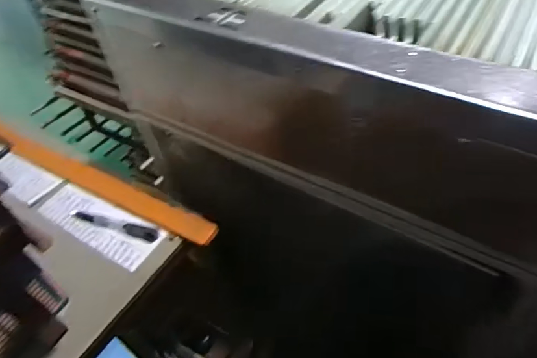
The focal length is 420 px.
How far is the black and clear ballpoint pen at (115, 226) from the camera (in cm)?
56.9
